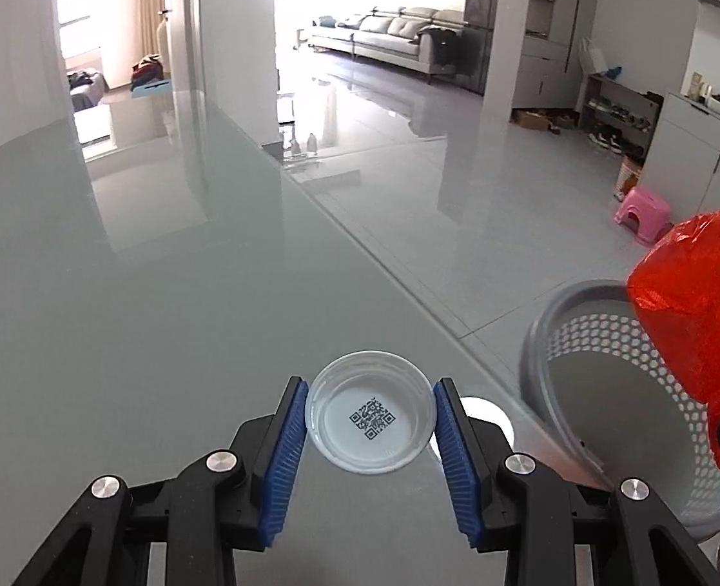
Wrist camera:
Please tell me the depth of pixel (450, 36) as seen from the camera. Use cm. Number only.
366.5
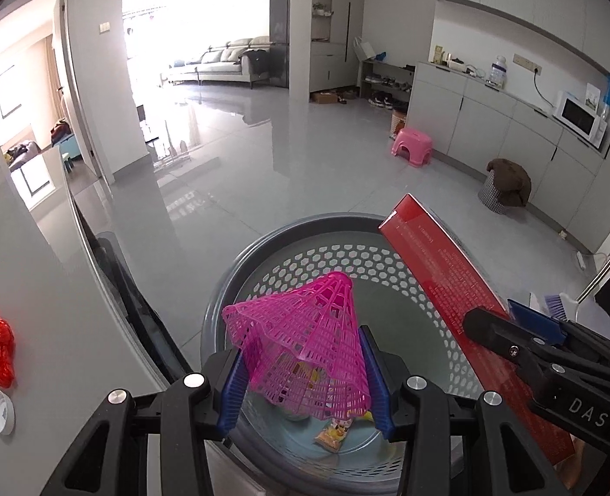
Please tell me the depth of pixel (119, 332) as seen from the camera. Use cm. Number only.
15.1
